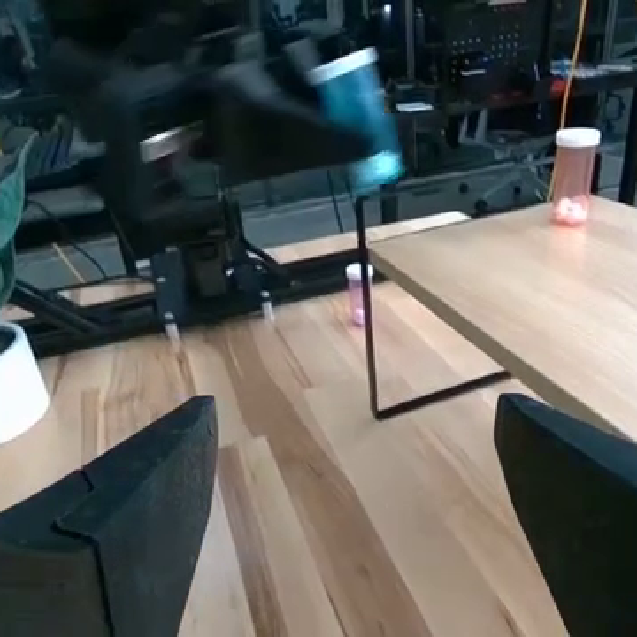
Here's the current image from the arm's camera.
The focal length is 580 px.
* **the pink bottle near column 575, row 140 fingertip range:** 34.2 cm
